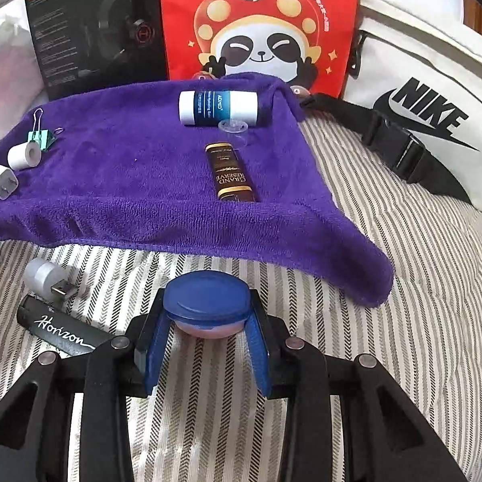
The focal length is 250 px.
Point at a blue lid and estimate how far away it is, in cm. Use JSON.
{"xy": [203, 297], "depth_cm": 9.9}
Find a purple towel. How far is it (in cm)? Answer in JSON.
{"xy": [125, 178], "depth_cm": 18.7}
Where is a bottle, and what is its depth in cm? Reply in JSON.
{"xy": [199, 107], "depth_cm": 21.0}
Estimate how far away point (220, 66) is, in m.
0.243
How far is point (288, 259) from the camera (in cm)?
13.2
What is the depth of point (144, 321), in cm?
9.2
